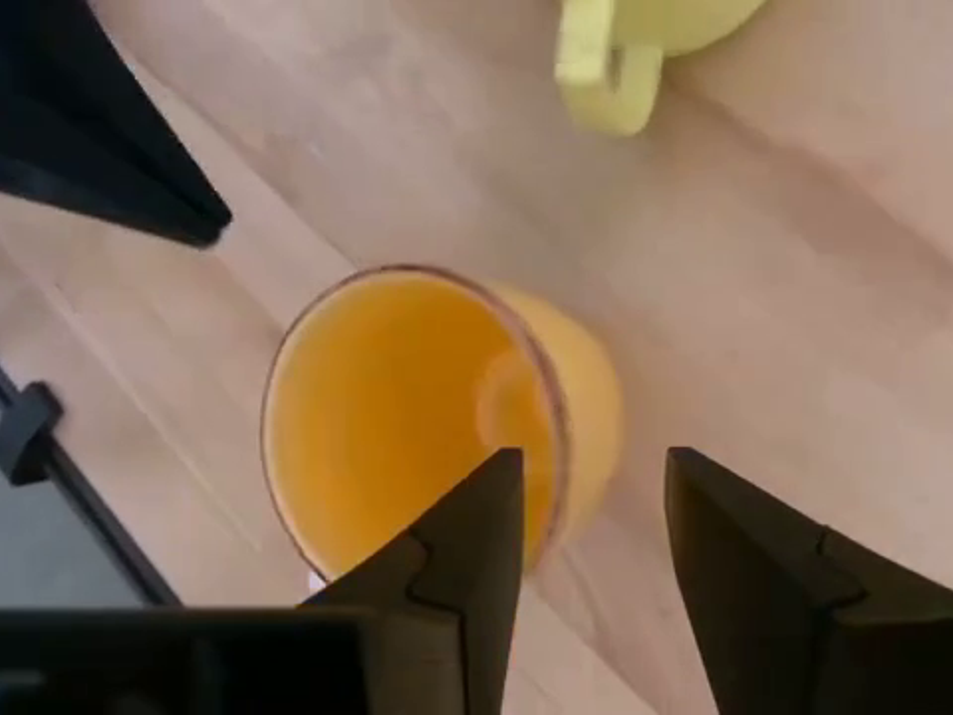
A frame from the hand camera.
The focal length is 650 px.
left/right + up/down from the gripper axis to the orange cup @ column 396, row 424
left 0.059 meters / down 0.038 meters
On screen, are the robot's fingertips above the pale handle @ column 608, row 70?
no
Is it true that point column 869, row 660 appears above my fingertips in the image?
no
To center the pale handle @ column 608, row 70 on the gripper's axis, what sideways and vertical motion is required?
right 0.007 meters / up 0.068 meters
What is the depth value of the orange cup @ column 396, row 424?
~0.213 meters
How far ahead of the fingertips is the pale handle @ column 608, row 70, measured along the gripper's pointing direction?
~0.087 meters
